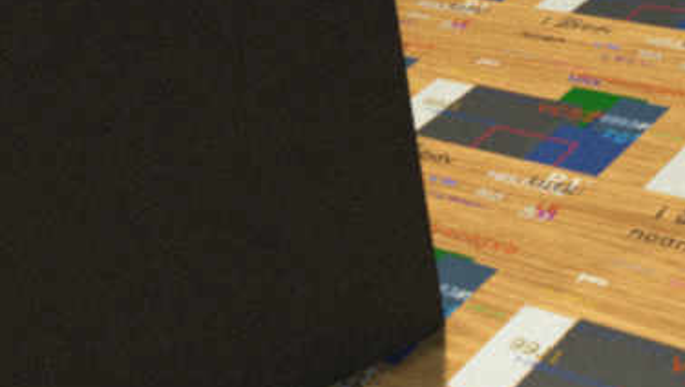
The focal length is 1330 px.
Judging by eye, the surface at (466, 0) is one hundred fifty-one centimetres from the camera.
The distance from the camera to the surface at (360, 227) is ninety-one centimetres.
The surface at (395, 303) is at a depth of ninety-five centimetres.
In this photo, of the surface at (444, 230) and the surface at (258, 97), the more distant one is the surface at (444, 230).
The depth of the surface at (368, 207) exceeds that of the surface at (136, 41) by thirteen centimetres.
The Euclidean distance from the surface at (444, 230) to the surface at (466, 0) measures forty-eight centimetres.
